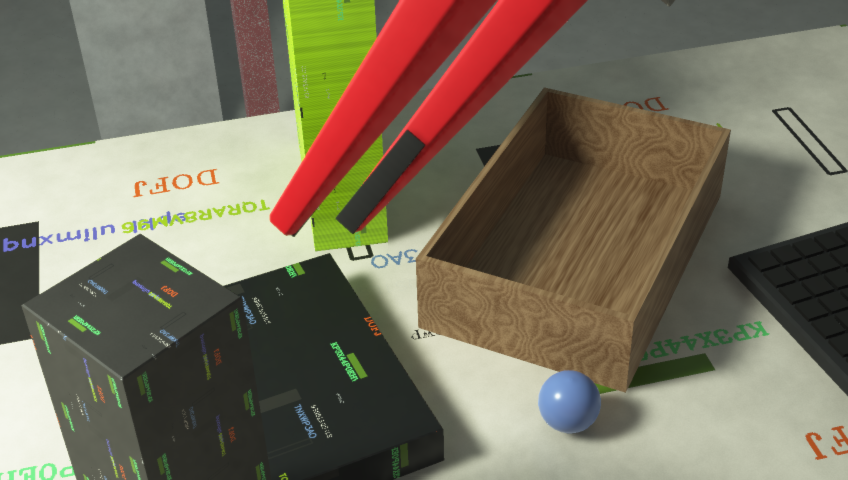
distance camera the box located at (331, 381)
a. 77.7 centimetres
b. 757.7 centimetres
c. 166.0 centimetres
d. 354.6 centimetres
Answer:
a.
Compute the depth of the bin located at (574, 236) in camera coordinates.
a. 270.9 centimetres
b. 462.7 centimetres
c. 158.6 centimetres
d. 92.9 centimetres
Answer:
d.
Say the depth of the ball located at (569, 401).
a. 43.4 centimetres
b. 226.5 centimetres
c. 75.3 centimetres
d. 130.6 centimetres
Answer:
c.
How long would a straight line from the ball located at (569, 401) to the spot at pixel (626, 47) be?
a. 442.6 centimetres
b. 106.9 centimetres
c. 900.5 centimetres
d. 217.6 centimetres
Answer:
d.
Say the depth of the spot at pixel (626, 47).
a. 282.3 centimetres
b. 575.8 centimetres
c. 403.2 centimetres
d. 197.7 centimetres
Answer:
a.
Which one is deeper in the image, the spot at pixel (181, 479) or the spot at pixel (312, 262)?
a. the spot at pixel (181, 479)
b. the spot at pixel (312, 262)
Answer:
b.
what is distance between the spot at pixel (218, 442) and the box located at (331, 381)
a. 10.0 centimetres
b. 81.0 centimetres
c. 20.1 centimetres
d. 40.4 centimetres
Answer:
c.
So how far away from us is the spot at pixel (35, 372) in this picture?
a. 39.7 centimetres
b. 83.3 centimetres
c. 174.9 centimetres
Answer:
b.
